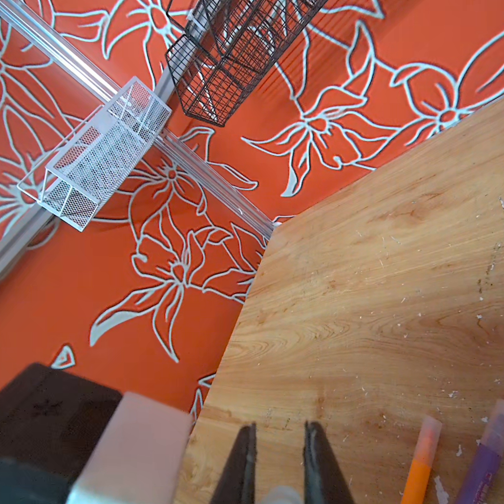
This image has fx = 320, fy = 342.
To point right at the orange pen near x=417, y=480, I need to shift one hundred sixteen millimetres to the right and one hundred eighty-eight millimetres down.
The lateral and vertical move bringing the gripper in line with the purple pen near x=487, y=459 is one hundred fifty-five millimetres to the right and one hundred forty-four millimetres down.
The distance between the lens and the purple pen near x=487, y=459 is two hundred thirty-seven millimetres.
